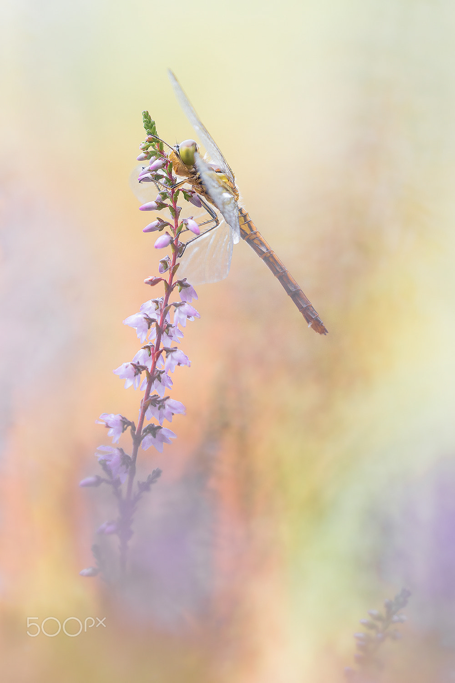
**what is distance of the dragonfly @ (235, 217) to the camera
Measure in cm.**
11.6

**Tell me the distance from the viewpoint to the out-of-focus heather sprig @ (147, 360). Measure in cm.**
10.2

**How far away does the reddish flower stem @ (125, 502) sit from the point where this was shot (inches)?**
4.0

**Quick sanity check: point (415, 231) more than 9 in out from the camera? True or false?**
false

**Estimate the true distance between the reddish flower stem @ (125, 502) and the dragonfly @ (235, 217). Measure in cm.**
6.9

